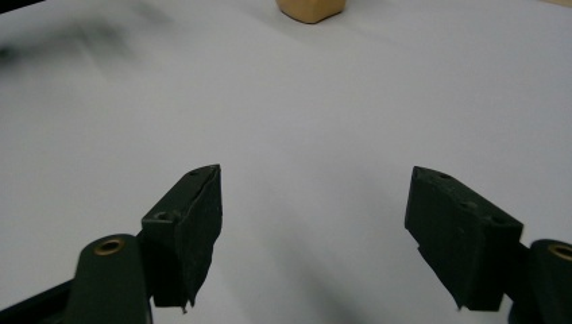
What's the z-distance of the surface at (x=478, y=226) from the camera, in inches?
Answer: The camera is 2.7 in from the surface at (x=478, y=226).
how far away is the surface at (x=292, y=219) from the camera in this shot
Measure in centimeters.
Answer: The surface at (x=292, y=219) sits about 17.0 cm away.
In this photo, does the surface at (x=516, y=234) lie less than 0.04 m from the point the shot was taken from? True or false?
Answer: false
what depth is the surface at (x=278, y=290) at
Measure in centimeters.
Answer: About 14.5 cm from the camera.
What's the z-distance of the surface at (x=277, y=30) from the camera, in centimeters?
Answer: Close to 31.9 cm.
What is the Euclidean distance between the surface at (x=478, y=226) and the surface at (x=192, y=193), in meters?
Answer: My estimate is 0.072 m.
